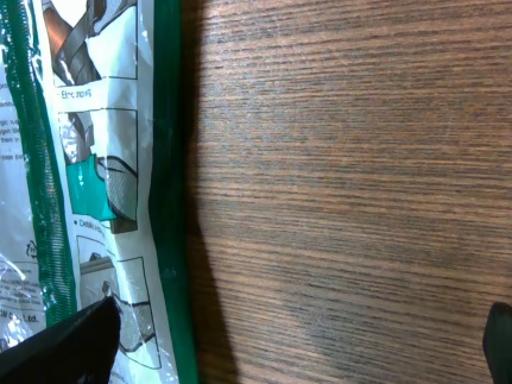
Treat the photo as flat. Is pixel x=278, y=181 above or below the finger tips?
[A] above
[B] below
[A]
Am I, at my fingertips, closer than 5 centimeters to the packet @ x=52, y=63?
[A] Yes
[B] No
[B]
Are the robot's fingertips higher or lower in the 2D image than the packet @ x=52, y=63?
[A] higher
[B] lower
[B]
